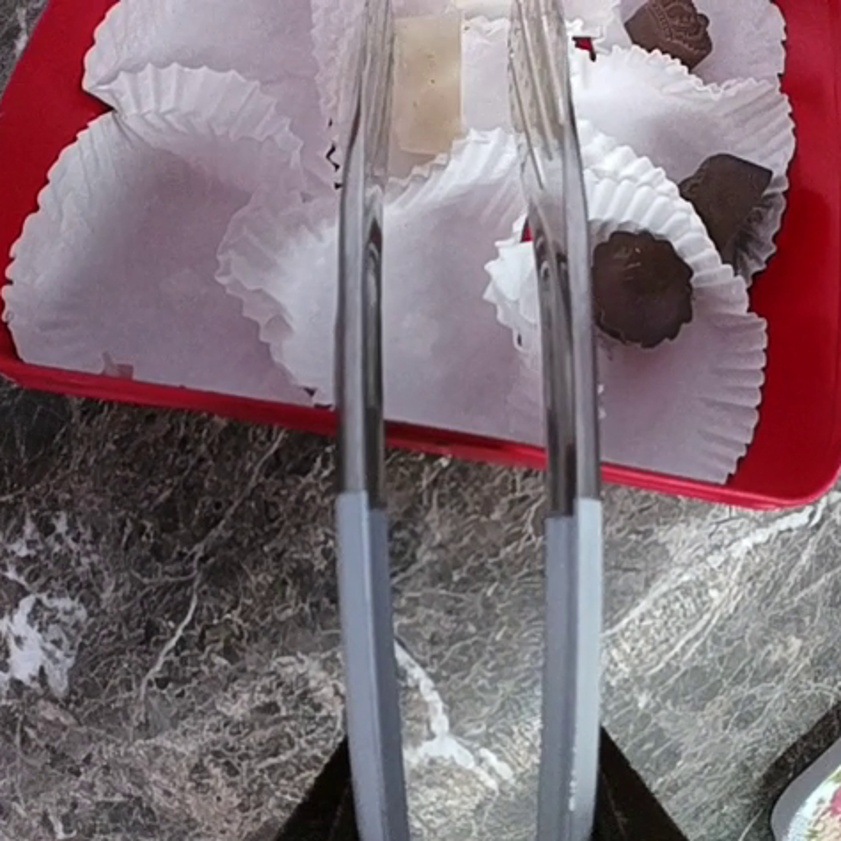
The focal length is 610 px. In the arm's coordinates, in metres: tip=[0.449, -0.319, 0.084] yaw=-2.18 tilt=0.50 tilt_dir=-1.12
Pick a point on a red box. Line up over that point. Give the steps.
Red box: at (824, 267)
Going straight down, the gripper lands at: (412, 637)
Offset right in the picture ≈ 0.095 m
Offset up in the picture ≈ 0.093 m
Picture right, in the arm's axes = (cos(yaw), sin(yaw)) = (cos(-2.18), sin(-2.18)) = (-0.572, -0.820)
Picture up, in the arm's axes = (-sin(yaw), cos(yaw)) = (0.820, -0.572)
Move = offset right × picture right + offset up × picture up = 0.095 × (-0.572, -0.820) + 0.093 × (0.820, -0.572) = (0.022, -0.131) m
New position = tip + move = (0.449, -0.319) + (0.022, -0.131) = (0.471, -0.450) m
Length of the move = √(0.022² + (-0.131)²) = 0.133 m
Already lined up (within 0.02 m)? 0.133 ≥ 0.02, so no
